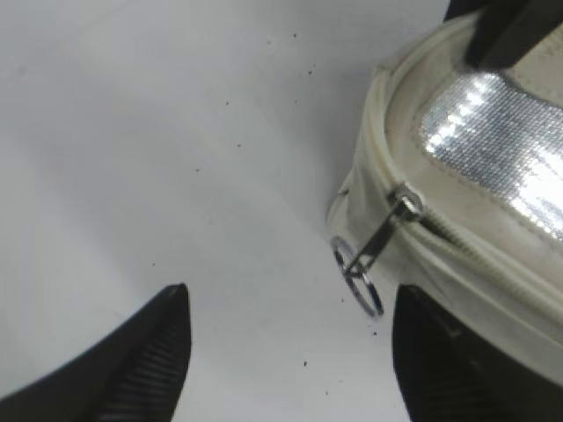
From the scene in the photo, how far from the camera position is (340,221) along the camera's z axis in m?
0.28

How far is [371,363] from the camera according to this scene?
0.26 metres

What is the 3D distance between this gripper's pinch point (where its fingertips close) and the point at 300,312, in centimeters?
14.8

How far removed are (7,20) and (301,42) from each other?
22.0cm

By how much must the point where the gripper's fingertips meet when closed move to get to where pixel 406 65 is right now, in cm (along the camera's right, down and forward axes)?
(3.9, -7.9, 2.5)

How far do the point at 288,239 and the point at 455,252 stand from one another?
0.15m

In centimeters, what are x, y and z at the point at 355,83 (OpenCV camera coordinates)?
(5.3, -8.0, 30.8)

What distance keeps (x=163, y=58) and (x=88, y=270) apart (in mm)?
156

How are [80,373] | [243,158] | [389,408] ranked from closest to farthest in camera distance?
[80,373] < [389,408] < [243,158]

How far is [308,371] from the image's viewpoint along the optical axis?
0.834ft

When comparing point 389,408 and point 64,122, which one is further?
point 64,122

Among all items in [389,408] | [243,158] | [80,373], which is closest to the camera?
[80,373]

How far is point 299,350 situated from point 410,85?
17.4cm

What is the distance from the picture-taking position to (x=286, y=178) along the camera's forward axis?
0.29 m

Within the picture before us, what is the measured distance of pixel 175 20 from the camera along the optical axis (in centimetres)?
32.4

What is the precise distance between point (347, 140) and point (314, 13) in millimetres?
104

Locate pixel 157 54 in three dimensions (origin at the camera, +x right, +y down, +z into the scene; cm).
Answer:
(-9.0, -10.3, 31.6)

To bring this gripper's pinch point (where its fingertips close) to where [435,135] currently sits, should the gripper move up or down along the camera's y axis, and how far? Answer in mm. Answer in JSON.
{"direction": "up", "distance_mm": 55}

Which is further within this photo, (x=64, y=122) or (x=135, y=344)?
(x=64, y=122)

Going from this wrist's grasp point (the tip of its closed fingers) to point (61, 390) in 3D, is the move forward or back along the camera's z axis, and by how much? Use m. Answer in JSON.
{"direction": "back", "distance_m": 0.050}

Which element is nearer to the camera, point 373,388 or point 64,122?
point 373,388

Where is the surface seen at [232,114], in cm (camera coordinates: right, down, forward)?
(-3.4, -5.7, 30.2)

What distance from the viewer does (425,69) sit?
146mm

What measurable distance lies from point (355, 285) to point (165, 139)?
0.523 ft

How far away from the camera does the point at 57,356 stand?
0.26m

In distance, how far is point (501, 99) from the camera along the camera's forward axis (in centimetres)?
14.4

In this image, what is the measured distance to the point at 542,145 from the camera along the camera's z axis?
139 mm
